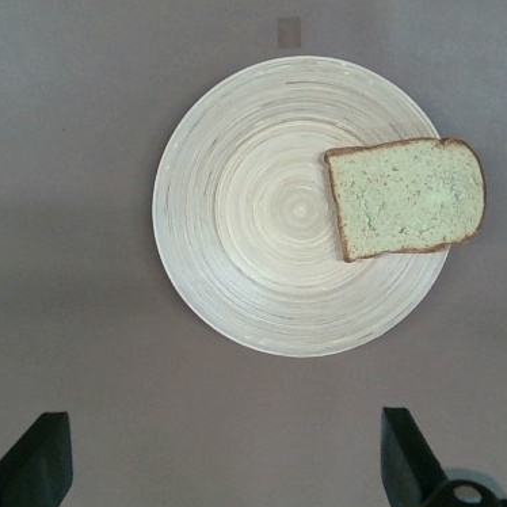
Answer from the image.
- How far must the arm move sideways so the gripper is aligned with the bread at (410,195)? Reply in plain English.
- Roughly 15.2 cm to the right for the bread at (410,195).
- Along the gripper's pointing direction, how far is the fingertip plane from the bread at (410,195)? Reply in plain English.
- 34.6 cm forward.
- I need to know whether the plate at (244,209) is less than 77 cm from the hand's fingertips. Reply YES or NO.
- YES
- The bread at (410,195) - up or down from the tool axis in the wrist image? Reply in plain English.
- Up, in the image.
